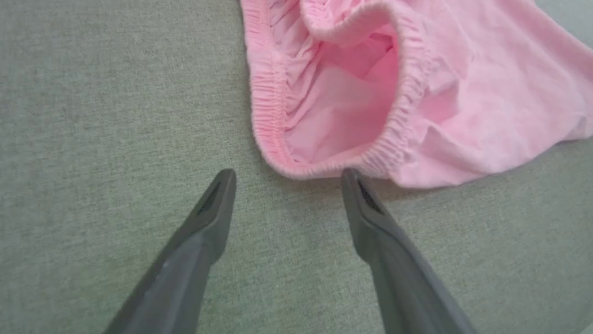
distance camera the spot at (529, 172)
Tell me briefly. Relative to the camera, the spot at (529, 172) sits at a depth of 19.9 cm.
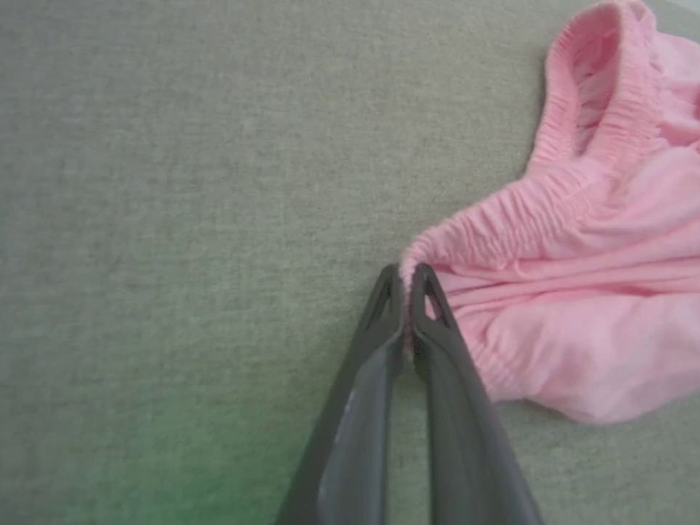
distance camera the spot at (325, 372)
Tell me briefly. Relative to the camera, the spot at (325, 372) sits at a depth of 9.7 cm.
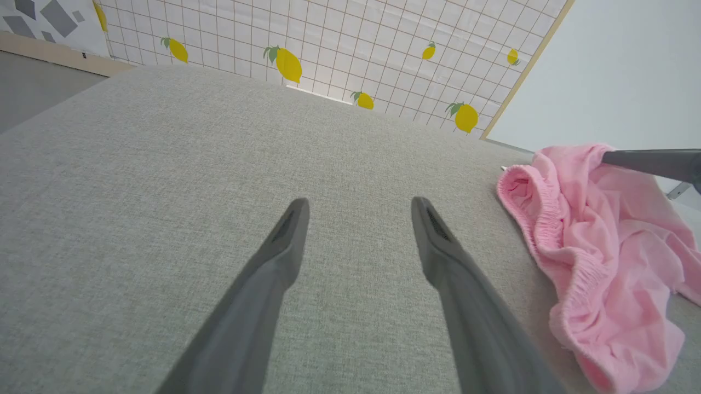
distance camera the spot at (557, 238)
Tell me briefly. Relative to the camera, the spot at (557, 238) sits at a depth of 21.0 cm.
